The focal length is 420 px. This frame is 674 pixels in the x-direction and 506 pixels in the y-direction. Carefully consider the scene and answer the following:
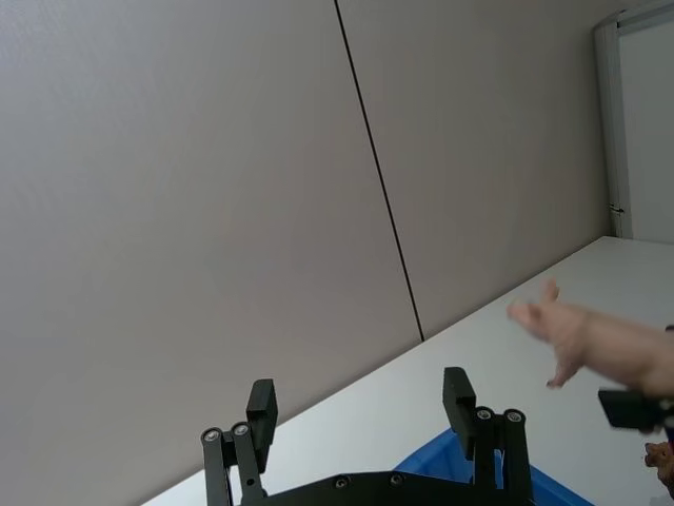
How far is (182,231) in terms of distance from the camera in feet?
1.47

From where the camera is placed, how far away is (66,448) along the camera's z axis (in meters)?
0.43

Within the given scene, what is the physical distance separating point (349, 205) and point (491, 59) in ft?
0.99

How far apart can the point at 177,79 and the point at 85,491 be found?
17.72 inches

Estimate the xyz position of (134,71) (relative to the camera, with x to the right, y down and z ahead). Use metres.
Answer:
(-0.202, -0.173, 0.406)

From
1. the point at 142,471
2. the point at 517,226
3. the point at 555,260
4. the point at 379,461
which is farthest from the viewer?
the point at 555,260

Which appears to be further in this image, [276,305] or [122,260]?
[276,305]

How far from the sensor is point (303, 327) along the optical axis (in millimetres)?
530

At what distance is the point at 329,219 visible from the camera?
20.57 inches

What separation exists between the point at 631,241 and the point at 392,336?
1.525ft

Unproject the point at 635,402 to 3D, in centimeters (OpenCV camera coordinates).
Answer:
(14.0, 7.3, 19.4)

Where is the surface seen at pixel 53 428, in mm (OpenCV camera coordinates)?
(-294, 187, 423)

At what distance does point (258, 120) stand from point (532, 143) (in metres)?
0.44

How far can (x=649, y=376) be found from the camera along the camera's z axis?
0.19 meters

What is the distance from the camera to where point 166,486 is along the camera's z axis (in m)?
0.48

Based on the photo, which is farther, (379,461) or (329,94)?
(329,94)

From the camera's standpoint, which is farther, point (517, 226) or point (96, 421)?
point (517, 226)

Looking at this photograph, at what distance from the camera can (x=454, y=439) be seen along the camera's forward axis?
33.6cm

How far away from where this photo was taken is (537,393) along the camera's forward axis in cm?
45.1

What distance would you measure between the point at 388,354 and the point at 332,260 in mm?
169

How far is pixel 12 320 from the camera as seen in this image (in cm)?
39.4

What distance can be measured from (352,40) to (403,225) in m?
0.24

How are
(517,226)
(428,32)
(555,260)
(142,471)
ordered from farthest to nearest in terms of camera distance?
1. (555,260)
2. (517,226)
3. (428,32)
4. (142,471)
